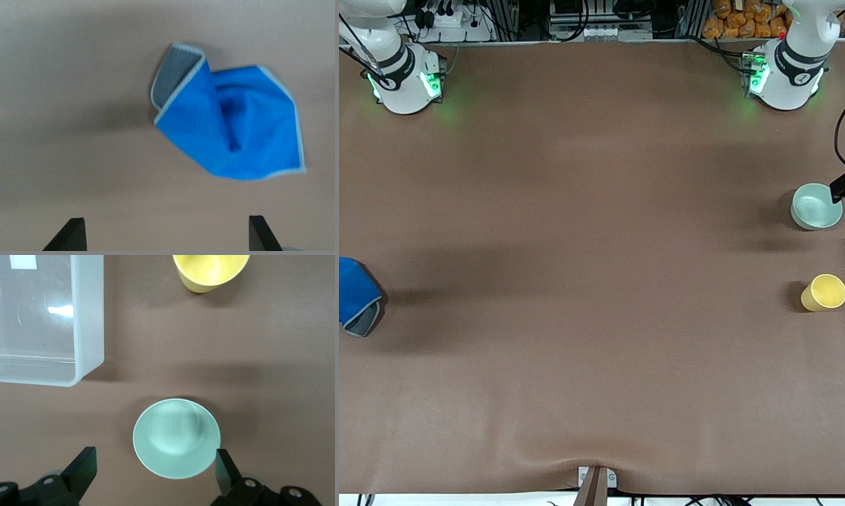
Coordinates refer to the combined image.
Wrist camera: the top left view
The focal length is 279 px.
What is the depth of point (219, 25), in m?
0.317
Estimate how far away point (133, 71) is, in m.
0.339
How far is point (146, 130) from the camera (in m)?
0.370
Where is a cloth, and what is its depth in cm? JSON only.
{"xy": [235, 125], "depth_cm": 31.9}
